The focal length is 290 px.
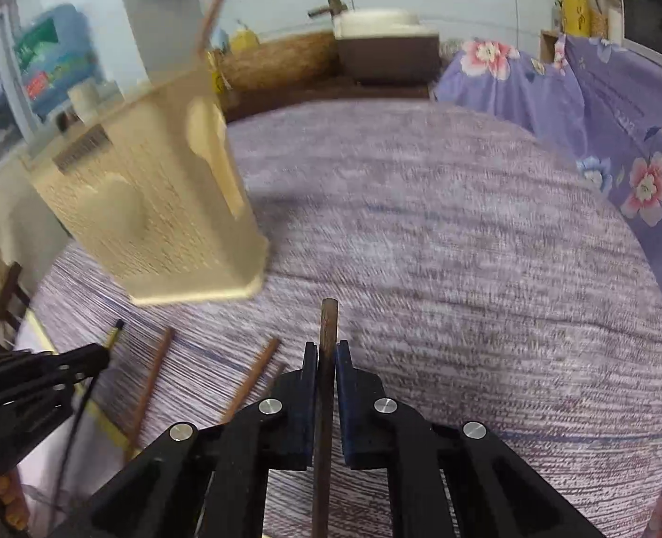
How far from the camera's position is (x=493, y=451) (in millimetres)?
51

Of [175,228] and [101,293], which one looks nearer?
[175,228]

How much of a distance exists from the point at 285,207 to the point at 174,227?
0.426 ft

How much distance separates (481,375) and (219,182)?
0.182 metres

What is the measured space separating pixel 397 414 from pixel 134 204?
16.3 cm

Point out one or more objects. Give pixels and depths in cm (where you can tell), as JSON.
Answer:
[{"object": "holder", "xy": [146, 218], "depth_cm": 14.4}, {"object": "floral purple cloth", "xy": [631, 138]}, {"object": "wicker basket", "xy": [278, 63], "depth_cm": 57.0}, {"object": "purple striped cloth", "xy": [466, 265], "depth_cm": 18.6}, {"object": "dark brown wooden handle", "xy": [327, 324]}]

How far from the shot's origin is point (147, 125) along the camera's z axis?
0.100m

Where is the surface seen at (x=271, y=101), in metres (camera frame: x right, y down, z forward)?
(-0.143, -0.407, 0.608)

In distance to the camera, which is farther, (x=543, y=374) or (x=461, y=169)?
(x=461, y=169)

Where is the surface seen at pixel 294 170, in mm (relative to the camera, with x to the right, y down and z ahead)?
(-41, -111, 311)

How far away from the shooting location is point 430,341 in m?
0.156

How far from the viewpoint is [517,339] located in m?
0.143

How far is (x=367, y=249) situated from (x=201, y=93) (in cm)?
15.3

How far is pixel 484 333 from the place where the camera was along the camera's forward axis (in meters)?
0.152

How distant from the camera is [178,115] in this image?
106 mm

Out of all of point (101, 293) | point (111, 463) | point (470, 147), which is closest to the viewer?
point (111, 463)

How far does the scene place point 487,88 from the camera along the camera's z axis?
17.71 inches

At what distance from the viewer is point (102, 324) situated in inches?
8.25
